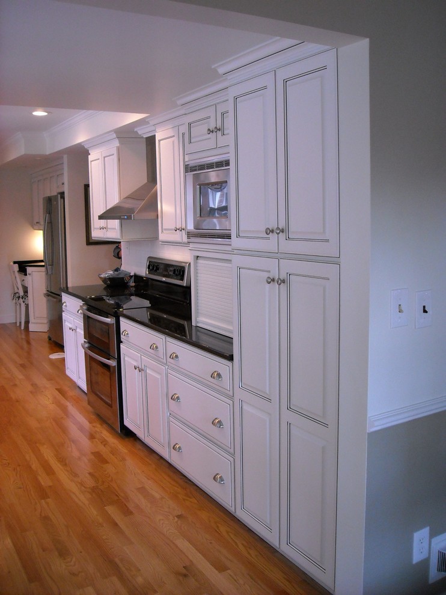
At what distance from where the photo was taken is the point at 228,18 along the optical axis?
167 centimetres

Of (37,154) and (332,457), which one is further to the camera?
(37,154)

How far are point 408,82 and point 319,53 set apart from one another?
0.35 metres

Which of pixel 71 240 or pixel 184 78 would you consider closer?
pixel 184 78

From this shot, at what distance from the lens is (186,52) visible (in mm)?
2629

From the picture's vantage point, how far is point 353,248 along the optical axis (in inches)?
79.1

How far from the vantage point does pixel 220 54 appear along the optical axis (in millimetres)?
2605

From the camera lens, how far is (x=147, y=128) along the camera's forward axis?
4.43m

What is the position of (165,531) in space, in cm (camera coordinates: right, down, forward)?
(-29, 120, 293)

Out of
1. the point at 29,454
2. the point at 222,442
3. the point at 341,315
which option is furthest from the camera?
the point at 29,454

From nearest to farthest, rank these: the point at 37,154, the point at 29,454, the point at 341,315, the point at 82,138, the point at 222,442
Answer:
the point at 341,315 → the point at 222,442 → the point at 29,454 → the point at 82,138 → the point at 37,154

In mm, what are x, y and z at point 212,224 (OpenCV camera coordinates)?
(-58, -401, 3145)

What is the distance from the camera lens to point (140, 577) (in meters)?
2.57

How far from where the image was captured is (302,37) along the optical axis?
1856mm

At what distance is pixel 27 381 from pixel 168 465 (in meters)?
2.50

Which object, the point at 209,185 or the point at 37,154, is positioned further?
the point at 37,154

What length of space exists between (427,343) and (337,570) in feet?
3.12

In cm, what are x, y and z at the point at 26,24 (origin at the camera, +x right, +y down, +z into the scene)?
(-79, -110, 231)

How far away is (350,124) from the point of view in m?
1.97

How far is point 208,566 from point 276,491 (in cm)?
48

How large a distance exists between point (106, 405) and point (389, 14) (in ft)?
10.9

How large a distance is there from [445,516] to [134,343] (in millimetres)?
2226

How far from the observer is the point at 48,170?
7441 millimetres
